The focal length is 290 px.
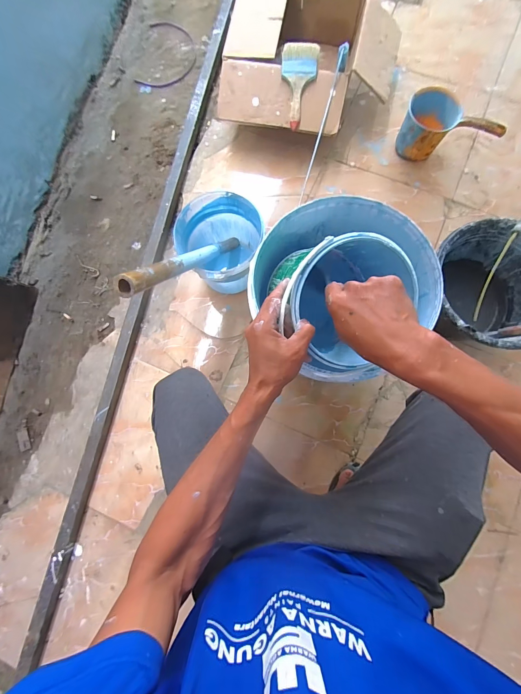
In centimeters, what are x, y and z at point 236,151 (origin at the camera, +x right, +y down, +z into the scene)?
(-7.5, -61.8, 92.4)

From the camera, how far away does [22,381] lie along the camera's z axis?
33.42 inches

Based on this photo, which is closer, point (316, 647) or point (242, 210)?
point (316, 647)

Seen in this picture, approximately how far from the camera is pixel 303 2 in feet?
2.848

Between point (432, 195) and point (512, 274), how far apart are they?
12.94 inches

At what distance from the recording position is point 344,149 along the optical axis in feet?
2.956

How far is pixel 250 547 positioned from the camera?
0.466 m

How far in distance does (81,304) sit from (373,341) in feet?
2.916

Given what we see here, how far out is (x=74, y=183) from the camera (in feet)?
3.146

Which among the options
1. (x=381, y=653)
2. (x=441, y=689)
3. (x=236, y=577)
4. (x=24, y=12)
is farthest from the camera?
(x=24, y=12)

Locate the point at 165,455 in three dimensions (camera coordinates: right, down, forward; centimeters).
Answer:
(-17.6, 20.1, 54.1)

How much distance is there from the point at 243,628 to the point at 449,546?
12.10 inches

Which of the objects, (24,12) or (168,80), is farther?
(168,80)

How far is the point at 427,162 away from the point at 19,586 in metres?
1.644

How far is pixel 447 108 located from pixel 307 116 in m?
0.376

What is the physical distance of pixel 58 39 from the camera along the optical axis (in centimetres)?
81.5

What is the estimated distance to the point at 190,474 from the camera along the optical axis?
35.6cm

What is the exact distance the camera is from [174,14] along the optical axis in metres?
1.043

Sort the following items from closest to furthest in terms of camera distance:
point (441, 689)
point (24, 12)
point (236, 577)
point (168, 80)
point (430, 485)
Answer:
point (441, 689), point (236, 577), point (430, 485), point (24, 12), point (168, 80)

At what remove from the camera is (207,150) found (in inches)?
36.60

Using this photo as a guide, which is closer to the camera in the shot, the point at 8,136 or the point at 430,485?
the point at 430,485

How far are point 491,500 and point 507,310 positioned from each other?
0.484 metres

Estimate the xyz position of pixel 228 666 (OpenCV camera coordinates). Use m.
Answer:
(-0.027, 0.267, 0.244)
